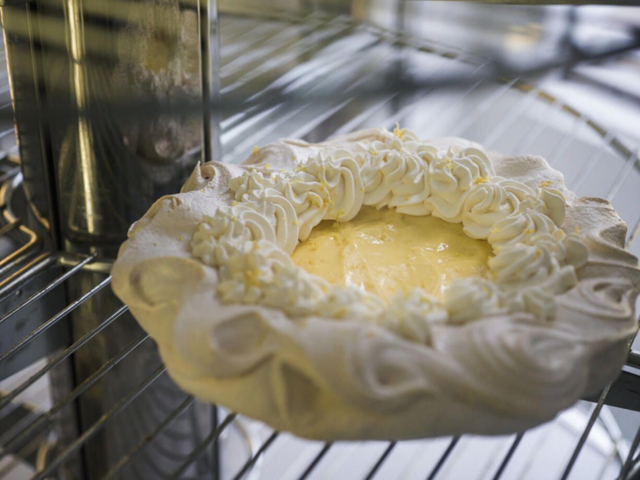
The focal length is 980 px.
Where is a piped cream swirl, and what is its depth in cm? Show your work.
Location: (409, 191)
Edge pixels: (198, 230), (582, 243)
Apparent span = √((582 − 198)² + (243 − 230)²) = 384 px
True span ≈ 17.5 cm
Distance = focal length × true span / apparent span = 980 × 17.5 / 384 = 44.7 cm
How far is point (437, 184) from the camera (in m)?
0.48
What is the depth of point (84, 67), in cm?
48.5
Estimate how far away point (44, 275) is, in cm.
52.2
